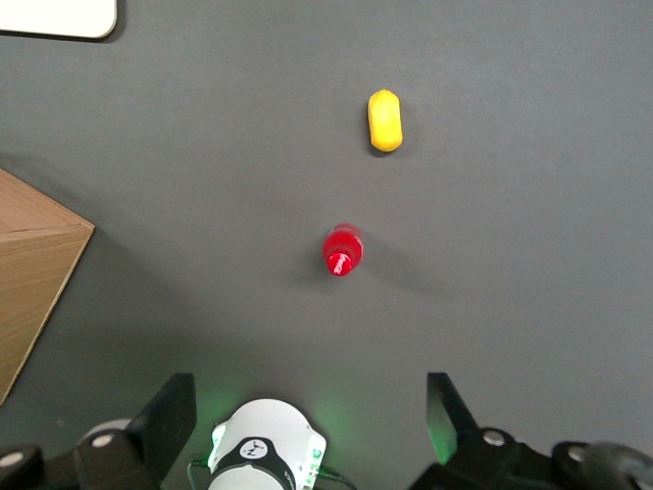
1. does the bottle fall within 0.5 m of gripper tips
yes
